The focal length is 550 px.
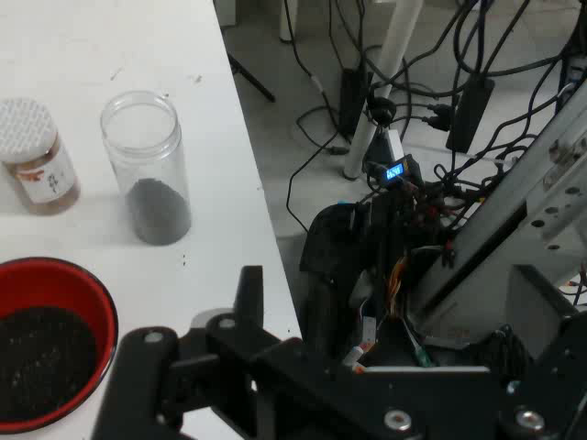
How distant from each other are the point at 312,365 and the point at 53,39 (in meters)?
0.722

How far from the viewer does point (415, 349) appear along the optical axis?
0.933 meters

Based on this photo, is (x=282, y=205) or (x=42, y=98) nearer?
(x=42, y=98)

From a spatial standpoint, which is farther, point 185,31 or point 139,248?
point 185,31

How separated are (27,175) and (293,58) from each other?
1.070m

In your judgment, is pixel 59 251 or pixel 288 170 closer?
pixel 59 251

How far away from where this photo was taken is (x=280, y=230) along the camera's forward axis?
1.254m

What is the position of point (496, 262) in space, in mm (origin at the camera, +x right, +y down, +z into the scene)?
(241, 51, 664)

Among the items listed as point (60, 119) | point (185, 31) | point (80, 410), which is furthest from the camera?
point (185, 31)

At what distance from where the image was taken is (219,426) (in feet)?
1.675

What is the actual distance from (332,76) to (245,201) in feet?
3.028

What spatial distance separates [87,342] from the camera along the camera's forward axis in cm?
52.3

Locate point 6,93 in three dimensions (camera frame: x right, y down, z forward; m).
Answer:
(-0.342, -0.150, 0.666)

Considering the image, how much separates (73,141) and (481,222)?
491 mm

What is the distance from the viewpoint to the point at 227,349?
5.12 inches

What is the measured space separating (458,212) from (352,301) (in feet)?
0.849

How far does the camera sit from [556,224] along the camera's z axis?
58.1cm

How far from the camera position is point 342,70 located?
1471 mm

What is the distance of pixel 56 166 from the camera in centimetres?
54.2

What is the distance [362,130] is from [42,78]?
668mm

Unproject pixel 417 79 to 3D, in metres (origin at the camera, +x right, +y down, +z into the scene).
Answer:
(0.345, -0.393, 1.558)

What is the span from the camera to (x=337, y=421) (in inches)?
3.93

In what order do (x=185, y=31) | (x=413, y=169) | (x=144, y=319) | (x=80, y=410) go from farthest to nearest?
1. (x=413, y=169)
2. (x=185, y=31)
3. (x=144, y=319)
4. (x=80, y=410)
